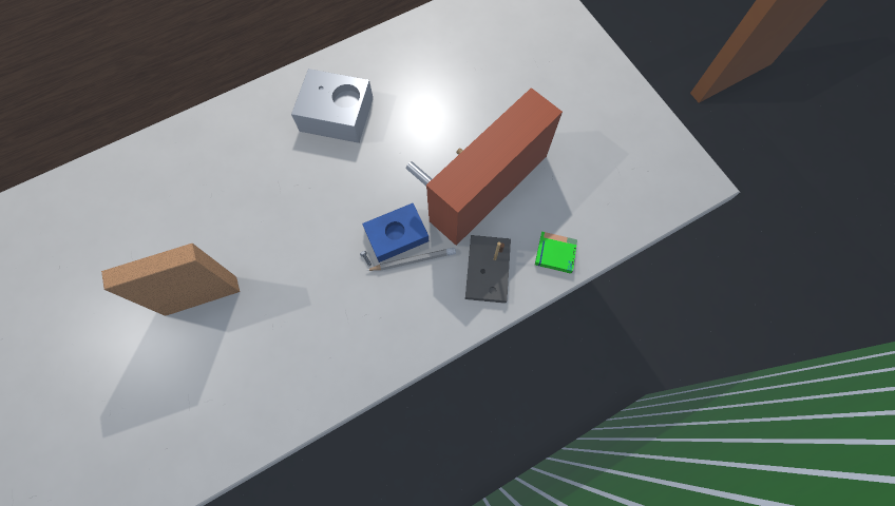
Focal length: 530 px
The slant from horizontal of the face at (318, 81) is 2°.
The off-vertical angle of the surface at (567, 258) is 76°.
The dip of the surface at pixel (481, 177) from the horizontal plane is 0°.
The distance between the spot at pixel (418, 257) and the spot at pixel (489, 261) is 10 centimeters.
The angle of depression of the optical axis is 71°.
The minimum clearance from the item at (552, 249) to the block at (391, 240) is 16 centimeters.
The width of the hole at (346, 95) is 4 centimeters.
